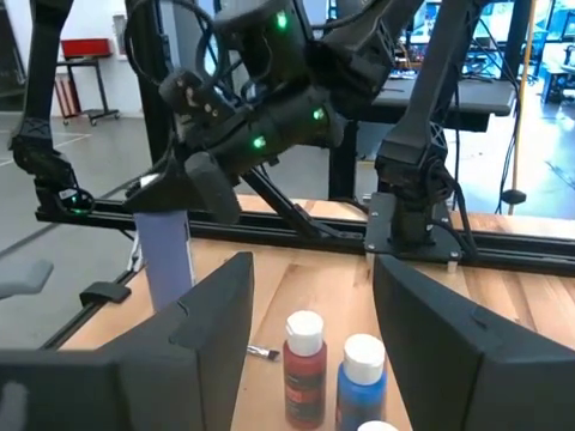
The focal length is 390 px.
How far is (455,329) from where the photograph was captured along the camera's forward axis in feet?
0.22

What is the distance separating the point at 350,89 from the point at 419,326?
12.19 inches

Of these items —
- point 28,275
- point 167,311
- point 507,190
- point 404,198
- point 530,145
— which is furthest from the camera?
point 530,145

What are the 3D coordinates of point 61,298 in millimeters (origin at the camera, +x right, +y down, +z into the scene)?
(-1106, 407, 1868)

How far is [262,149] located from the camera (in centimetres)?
33.7

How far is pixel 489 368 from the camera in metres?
0.06

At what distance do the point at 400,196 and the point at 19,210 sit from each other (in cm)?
317.1

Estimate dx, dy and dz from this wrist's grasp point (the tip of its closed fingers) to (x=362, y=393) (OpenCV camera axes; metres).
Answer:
(0.041, 0.098, 0.146)

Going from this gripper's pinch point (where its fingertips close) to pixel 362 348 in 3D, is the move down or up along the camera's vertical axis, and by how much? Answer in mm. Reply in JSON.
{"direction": "down", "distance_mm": 70}

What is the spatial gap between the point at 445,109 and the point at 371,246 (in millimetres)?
199

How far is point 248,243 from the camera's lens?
597 millimetres

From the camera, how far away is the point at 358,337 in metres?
0.27

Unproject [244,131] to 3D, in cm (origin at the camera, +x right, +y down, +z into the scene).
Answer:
(-3.6, -7.2, 32.9)

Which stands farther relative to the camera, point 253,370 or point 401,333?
point 253,370

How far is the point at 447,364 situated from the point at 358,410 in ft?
0.71

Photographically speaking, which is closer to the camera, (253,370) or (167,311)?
(167,311)

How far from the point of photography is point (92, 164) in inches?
146.57

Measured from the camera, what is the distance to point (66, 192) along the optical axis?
68.0 cm

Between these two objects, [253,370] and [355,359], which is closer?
[355,359]

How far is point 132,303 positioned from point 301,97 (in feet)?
1.05

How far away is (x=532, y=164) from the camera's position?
350.8 cm

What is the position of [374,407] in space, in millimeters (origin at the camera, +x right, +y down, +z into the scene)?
(58, 129, 260)

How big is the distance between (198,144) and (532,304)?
416mm

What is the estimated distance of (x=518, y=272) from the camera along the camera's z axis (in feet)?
1.69

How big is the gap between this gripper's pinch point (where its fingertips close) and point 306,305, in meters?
0.36

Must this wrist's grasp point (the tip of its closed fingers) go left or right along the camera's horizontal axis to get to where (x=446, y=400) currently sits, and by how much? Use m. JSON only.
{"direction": "right", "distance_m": 0.020}

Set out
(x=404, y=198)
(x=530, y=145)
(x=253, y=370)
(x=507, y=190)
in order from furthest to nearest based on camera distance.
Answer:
(x=530, y=145) → (x=507, y=190) → (x=404, y=198) → (x=253, y=370)
